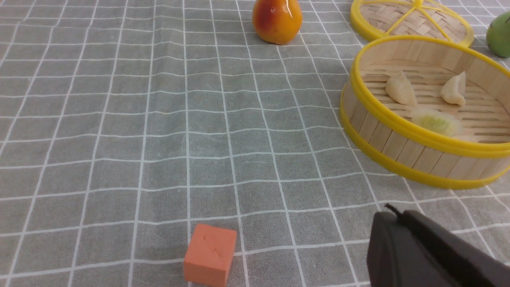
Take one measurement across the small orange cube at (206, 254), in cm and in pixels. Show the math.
Physical size ≈ 3.7 cm
Opposite edges: (186, 250), (231, 260)
Size in the image = √((231 - 186)² + (260 - 250)²) = 46 px
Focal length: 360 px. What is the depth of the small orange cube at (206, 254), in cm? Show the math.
Distance from the camera = focal length · physical size / size in the image = 360 · 3.7 / 46 = 29.0 cm
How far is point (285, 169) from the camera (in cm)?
40.1
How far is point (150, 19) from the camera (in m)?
0.605
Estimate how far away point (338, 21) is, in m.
0.658
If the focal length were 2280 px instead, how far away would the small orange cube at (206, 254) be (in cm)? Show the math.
Distance from the camera = focal length · physical size / size in the image = 2280 · 3.7 / 46 = 183.4 cm
